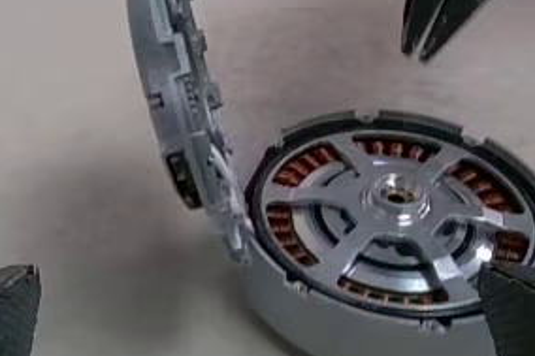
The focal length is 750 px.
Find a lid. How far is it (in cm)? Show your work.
Position in the image: (170, 44)
Endpoints: (144, 86), (206, 70)
Apparent span = √((206 − 144)² + (86 − 70)²) = 64 px
Actual span ≈ 1.4 cm
Depth = focal length × actual span / apparent span = 750 × 1.4 / 64 = 16.4 cm
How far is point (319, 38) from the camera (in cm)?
32.6
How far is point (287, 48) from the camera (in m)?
0.322
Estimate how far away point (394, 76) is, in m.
0.303
